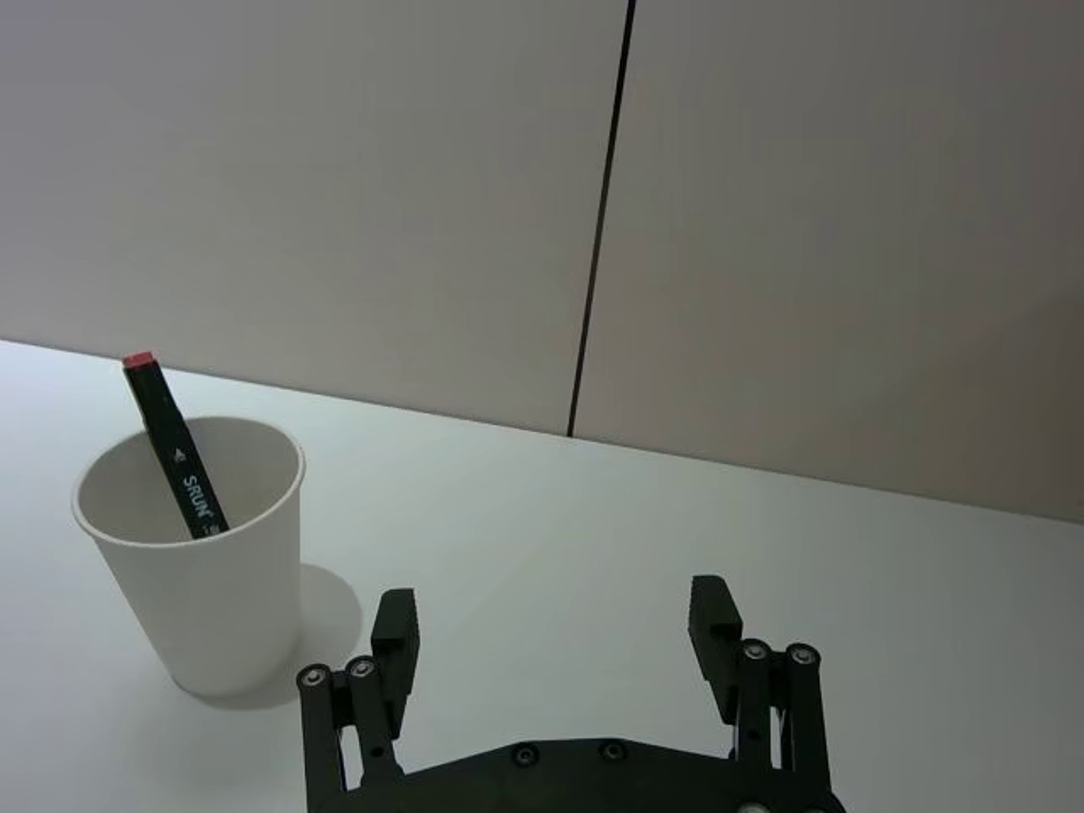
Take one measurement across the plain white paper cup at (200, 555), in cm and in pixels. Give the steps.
True size ~ 7.9 cm
Edges: (127, 600), (298, 497)
Size in the image = sqrt((298 - 127)**2 + (600 - 497)**2) = 200 px
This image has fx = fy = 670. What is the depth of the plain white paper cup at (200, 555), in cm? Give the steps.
Depth = focal length * true size / size in the image = 670 * 7.9 / 200 = 26.5 cm
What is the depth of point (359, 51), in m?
0.404
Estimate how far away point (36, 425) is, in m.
0.479
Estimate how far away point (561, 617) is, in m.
0.388
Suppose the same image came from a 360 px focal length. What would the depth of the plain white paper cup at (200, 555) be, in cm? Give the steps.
Depth = focal length * true size / size in the image = 360 * 7.9 / 200 = 14.2 cm
